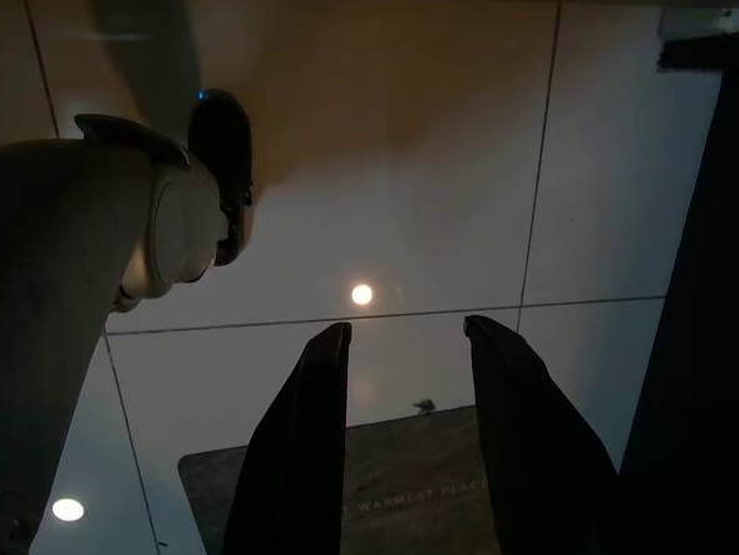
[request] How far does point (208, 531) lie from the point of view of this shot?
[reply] 755 mm
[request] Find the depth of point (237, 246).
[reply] 565 mm
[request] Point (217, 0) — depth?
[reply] 486 mm
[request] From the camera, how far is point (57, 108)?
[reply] 509 mm
